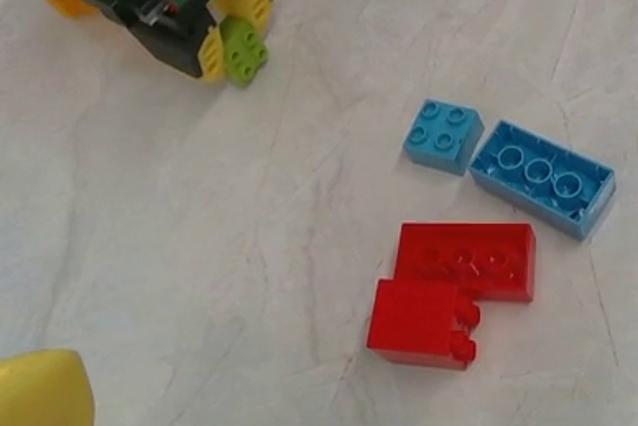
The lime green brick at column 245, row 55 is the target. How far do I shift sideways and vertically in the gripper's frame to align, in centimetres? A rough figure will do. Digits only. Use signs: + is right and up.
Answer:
(-11, -6)
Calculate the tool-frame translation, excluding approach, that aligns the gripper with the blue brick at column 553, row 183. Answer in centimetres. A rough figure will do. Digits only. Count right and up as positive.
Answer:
(7, -8)
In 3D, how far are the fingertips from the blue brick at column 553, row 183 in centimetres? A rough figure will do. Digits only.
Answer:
22
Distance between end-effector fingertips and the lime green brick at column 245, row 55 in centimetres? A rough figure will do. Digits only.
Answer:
36
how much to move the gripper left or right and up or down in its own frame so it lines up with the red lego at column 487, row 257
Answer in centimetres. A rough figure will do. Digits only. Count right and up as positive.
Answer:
(4, -11)
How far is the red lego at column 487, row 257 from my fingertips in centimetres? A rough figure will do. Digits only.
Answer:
21
